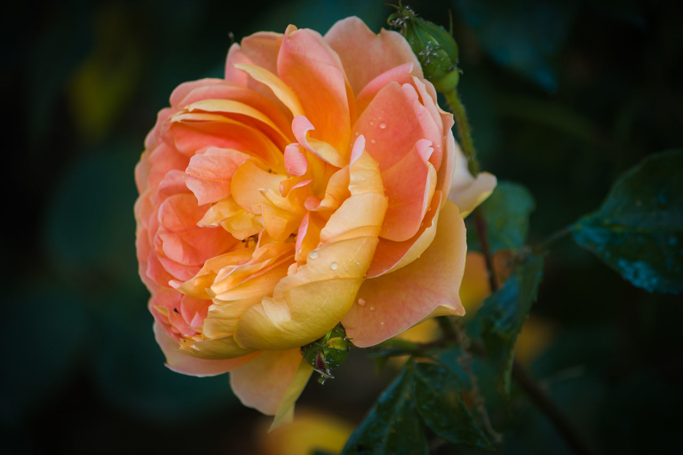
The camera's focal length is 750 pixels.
Would you say the rose bloom @ (x=299, y=208) lies more than 42 cm from where the camera is? Answer: no
Estimate the distance between the camera and the point at (x=217, y=344). Give it in centimeters. Answer: ~17.1 cm
Work out how far the pink petal @ (x=399, y=154) is from the camera's viewpoint. Give it in centimeters. Answer: ~18.2 cm
Which is nearer in depth, the orange petal @ (x=323, y=272) or the point at (x=309, y=18)? Answer: the orange petal @ (x=323, y=272)
Hey, which is nearer the camera, the point at (x=180, y=234) or the point at (x=509, y=7)? Answer: the point at (x=180, y=234)
Along the viewing direction, how far away is the outer petal @ (x=411, y=286)? Give it in centimeters. Answer: ~17.5 cm
How far from the outer petal @ (x=411, y=286) is the orange petal @ (x=323, y=272)? Give it in centimeters. Answer: ~2.4 cm
